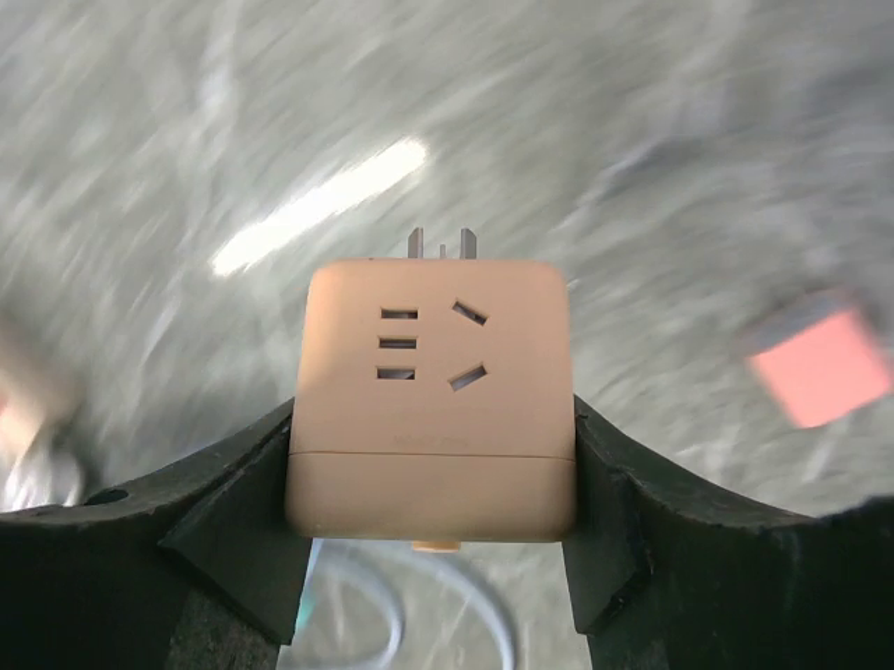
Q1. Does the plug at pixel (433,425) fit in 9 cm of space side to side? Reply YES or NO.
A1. YES

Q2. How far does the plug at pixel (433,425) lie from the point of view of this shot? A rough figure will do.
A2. 10 cm

